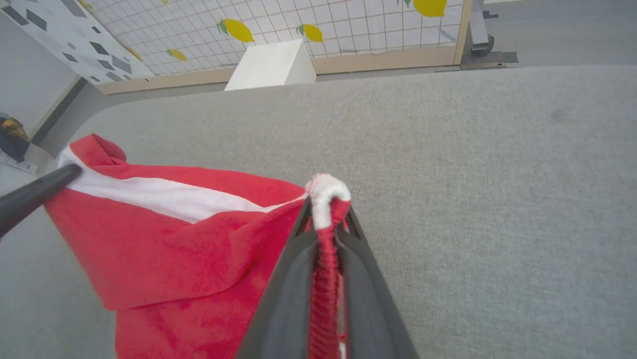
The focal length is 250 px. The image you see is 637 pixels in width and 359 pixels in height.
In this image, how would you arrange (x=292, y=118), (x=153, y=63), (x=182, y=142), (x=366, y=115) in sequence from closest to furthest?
(x=366, y=115) < (x=292, y=118) < (x=182, y=142) < (x=153, y=63)

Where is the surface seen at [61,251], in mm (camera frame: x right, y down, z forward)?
(-345, 98, 314)

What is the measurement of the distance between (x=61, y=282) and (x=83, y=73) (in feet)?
4.944

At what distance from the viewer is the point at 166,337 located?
16.9 cm

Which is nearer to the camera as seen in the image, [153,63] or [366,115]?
[366,115]

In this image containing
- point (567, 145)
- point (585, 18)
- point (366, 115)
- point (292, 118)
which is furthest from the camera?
point (585, 18)

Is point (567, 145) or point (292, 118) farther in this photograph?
point (292, 118)

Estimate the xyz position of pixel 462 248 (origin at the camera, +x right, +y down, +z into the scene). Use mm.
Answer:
(105, 51, 178)

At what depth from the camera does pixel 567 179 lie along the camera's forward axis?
18.1cm

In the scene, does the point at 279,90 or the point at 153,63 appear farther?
the point at 153,63

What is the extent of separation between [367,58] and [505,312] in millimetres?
786

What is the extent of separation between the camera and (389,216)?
204 millimetres

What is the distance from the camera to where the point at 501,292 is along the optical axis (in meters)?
0.159

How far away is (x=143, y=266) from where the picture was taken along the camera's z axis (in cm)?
17.4

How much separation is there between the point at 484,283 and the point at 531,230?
5.3cm

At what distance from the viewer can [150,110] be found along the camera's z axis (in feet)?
1.413

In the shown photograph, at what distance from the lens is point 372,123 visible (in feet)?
0.859

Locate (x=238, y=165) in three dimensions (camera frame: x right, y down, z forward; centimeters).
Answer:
(-9.2, -1.4, 28.2)

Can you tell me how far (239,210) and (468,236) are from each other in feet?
0.553

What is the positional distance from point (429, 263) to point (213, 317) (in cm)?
15.7

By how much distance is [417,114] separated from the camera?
0.829 feet

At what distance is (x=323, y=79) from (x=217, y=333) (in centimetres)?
86.9

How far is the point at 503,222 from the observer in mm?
179
